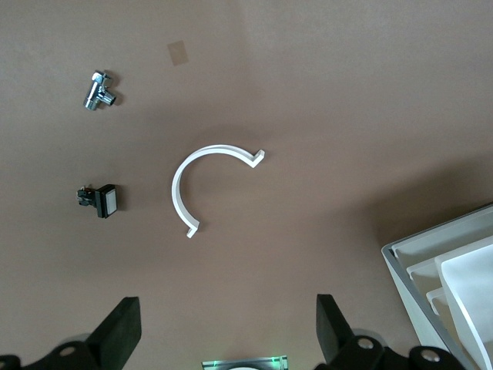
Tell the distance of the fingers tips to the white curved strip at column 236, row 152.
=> 0.324m
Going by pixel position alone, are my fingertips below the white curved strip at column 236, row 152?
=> yes
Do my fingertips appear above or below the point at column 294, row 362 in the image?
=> above
